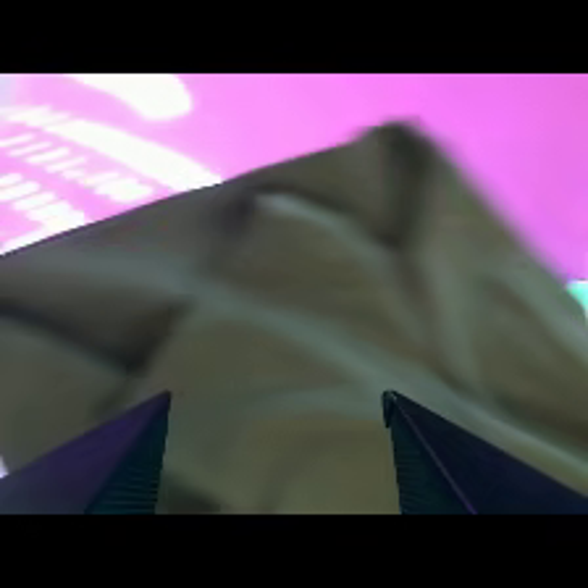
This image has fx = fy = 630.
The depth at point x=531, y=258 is 15 in.
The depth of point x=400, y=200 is 14 in.
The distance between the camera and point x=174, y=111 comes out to 13 in.
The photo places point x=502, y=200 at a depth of 15 in.
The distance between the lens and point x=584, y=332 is 16 in.
